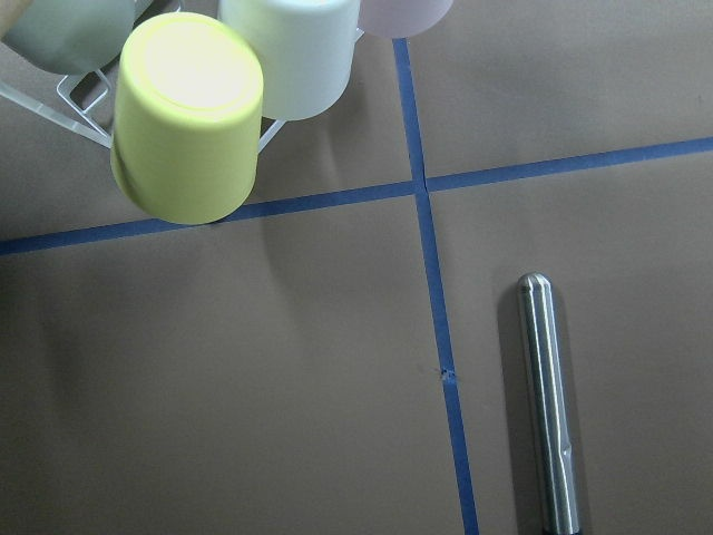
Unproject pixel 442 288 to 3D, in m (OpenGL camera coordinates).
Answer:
(0.060, -0.012, -0.361)

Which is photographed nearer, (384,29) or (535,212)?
(384,29)

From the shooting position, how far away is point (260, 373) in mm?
360

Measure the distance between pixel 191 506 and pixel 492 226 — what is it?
0.286 metres

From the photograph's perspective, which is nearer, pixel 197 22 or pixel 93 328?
pixel 197 22

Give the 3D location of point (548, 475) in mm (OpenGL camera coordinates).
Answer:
(128, -137, -345)

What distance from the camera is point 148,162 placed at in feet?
0.749

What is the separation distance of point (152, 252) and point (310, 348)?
0.129 m

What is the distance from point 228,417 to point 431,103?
0.260 metres

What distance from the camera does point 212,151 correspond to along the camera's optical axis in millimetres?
222

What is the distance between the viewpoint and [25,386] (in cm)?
36.0

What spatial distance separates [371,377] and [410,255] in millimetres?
89

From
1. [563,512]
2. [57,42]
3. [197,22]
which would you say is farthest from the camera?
[563,512]

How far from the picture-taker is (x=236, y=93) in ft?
0.700

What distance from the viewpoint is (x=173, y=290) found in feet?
1.182

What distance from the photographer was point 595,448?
361 millimetres

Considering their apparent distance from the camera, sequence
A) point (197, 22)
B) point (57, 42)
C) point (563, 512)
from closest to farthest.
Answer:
point (197, 22)
point (57, 42)
point (563, 512)

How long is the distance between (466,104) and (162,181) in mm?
220

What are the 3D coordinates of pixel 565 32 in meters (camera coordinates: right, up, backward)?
(0.146, 0.166, -0.362)

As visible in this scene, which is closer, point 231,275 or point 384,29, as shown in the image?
point 384,29

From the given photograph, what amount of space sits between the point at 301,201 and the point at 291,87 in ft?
0.382

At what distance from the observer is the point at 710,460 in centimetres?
36.1

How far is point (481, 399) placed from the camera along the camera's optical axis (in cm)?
36.1
